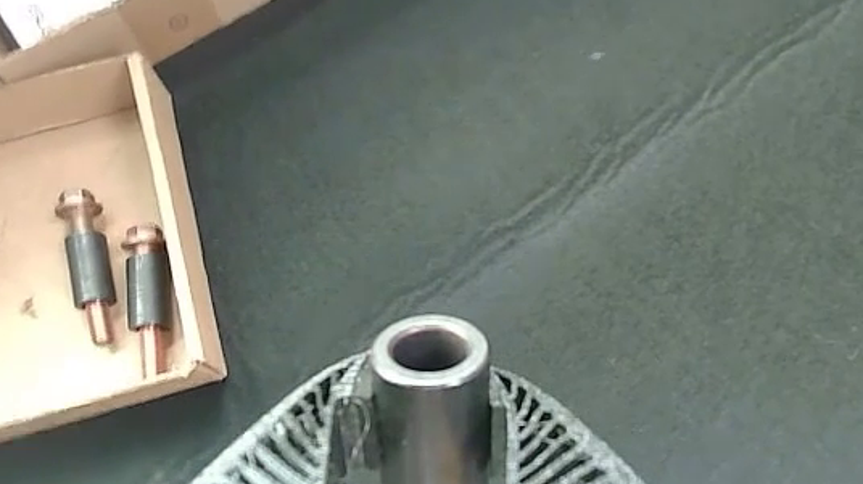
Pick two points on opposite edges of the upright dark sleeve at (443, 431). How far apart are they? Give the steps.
Physical size: about 2.1 cm
Edges: (366, 431), (491, 431)
Size in the image = 491 - 366 = 125 px
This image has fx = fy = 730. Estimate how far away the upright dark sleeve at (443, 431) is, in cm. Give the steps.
Distance = focal length * physical size / size in the image = 730 * 2.1 / 125 = 12.3 cm
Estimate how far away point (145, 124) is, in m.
0.330
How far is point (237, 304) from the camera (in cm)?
34.7
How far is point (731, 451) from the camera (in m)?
0.322
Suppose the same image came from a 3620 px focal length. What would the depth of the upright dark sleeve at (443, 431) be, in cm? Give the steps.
Distance = focal length * physical size / size in the image = 3620 * 2.1 / 125 = 60.8 cm
